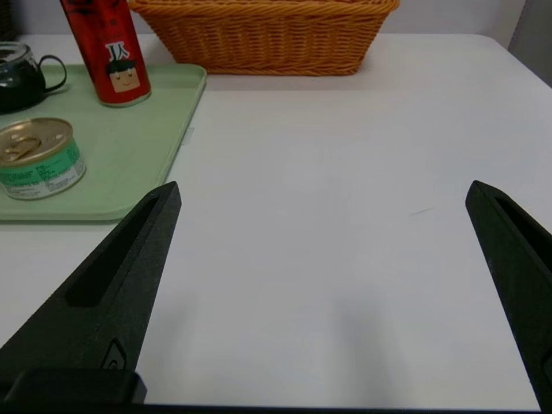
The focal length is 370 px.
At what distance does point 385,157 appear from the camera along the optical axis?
0.320 m

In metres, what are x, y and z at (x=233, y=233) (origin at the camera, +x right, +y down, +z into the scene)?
(-0.029, 0.018, 0.257)

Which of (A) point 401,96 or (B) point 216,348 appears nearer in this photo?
(B) point 216,348

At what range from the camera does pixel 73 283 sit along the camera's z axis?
0.256 feet

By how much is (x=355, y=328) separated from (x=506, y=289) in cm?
12.1

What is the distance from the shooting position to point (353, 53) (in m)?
0.421

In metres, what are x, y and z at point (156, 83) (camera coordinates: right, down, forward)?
(-0.138, -0.143, 0.438)

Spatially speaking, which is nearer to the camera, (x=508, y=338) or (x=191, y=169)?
(x=508, y=338)

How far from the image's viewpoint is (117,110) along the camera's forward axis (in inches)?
15.43

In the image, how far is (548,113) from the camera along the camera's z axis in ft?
1.216

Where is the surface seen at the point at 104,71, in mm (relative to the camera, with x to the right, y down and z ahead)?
(-168, -133, 370)

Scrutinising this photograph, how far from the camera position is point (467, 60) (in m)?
0.479

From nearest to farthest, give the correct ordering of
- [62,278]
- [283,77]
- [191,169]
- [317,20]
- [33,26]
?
[62,278] < [191,169] < [317,20] < [283,77] < [33,26]

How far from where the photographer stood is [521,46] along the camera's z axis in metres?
0.583

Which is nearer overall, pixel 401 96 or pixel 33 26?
pixel 401 96

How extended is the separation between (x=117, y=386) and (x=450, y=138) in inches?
13.81

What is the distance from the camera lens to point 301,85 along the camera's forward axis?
0.428m

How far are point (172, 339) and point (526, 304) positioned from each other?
172 mm

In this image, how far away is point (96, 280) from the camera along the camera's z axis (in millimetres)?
83

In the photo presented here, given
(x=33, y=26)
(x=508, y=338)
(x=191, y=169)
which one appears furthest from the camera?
(x=33, y=26)

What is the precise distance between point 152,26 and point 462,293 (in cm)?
40.3

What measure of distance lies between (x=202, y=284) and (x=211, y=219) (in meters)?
0.057

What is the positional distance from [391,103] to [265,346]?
0.977 ft
